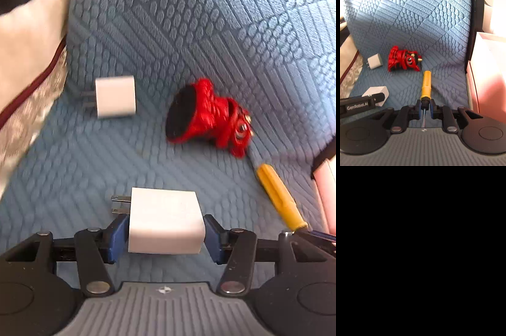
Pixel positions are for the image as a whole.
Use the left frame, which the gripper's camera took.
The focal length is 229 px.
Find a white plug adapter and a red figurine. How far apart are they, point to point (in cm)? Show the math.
White plug adapter: at (164, 218), depth ~ 13.1 cm
Red figurine: at (212, 118), depth ~ 20.5 cm
Offset across the image ~ 8.7 cm
Depth offset = 20.5 - 13.1 = 7.4 cm
Distance = sqrt(offset across the image**2 + depth offset**2) = sqrt(8.7**2 + 7.4**2) = 11.4 cm
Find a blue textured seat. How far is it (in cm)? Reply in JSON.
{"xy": [75, 164], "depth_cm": 18.8}
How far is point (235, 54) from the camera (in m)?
0.20
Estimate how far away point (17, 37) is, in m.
0.12
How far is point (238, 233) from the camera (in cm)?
10.3
